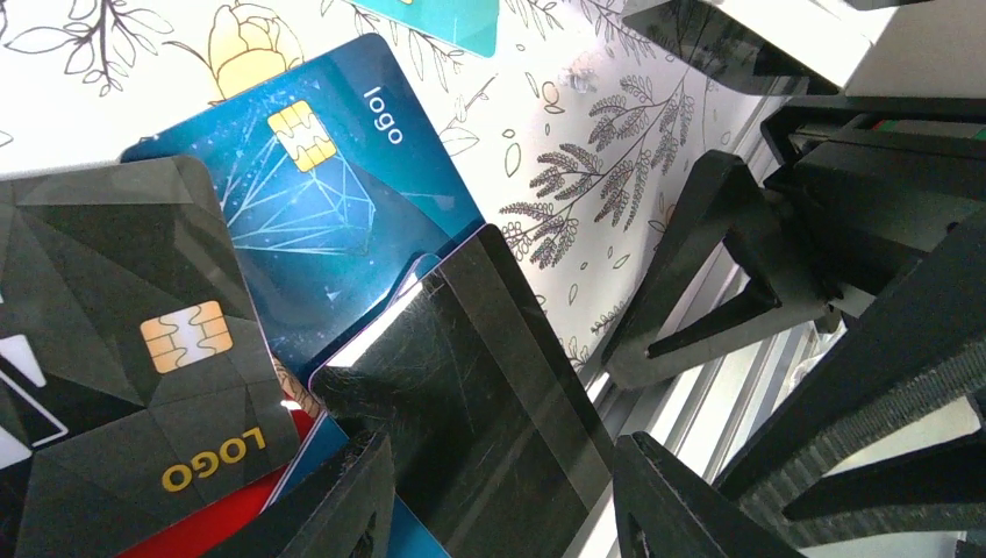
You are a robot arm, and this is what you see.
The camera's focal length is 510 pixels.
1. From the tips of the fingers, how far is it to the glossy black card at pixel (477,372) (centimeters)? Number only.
2.6
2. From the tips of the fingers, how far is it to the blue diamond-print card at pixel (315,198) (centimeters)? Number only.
6.0
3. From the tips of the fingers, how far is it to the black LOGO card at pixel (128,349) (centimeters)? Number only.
6.5
